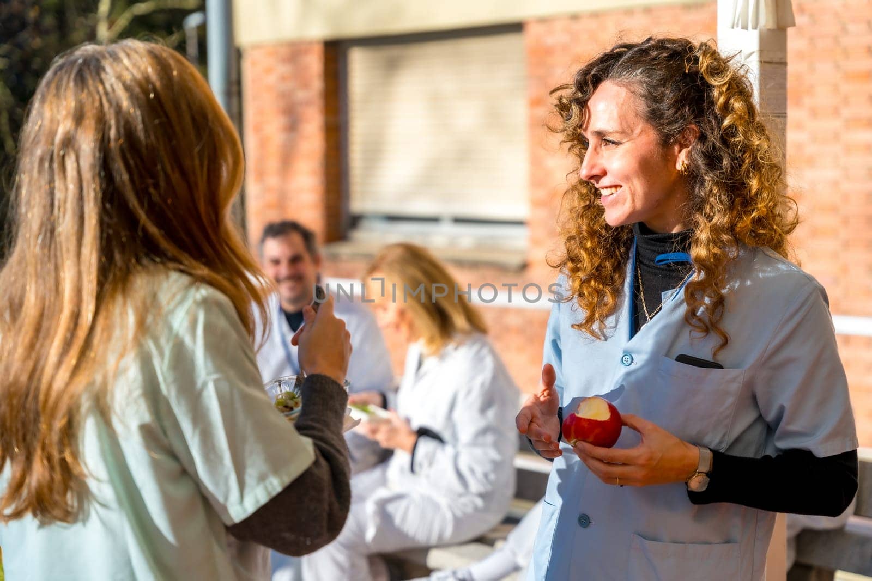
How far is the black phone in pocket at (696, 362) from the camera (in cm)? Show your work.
Endpoints: (676, 356), (723, 368)
Physical size: about 9.9 cm
Apparent size = sqrt((723 - 676)^2 + (368 - 356)^2) = 49 px
Focal length: about 930 px
Distance from the camera = focal length * physical size / apparent size = 930 * 9.9 / 49 = 187.9 cm
